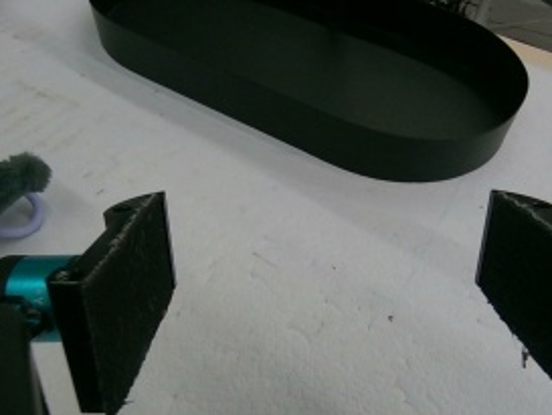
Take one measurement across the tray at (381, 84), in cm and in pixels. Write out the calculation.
Actual size: about 20.7 cm
Edge pixels: (174, 91), (526, 91)
Size in pixels = 526 - 174 = 352 px
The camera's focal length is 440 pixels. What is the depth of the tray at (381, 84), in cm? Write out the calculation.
Depth = focal length * actual size / size in pixels = 440 * 20.7 / 352 = 25.9 cm
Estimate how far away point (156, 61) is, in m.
0.26
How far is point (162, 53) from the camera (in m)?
0.25
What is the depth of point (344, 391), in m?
0.16
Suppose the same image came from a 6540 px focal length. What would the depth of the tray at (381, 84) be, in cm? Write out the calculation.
Depth = focal length * actual size / size in pixels = 6540 * 20.7 / 352 = 384.6 cm
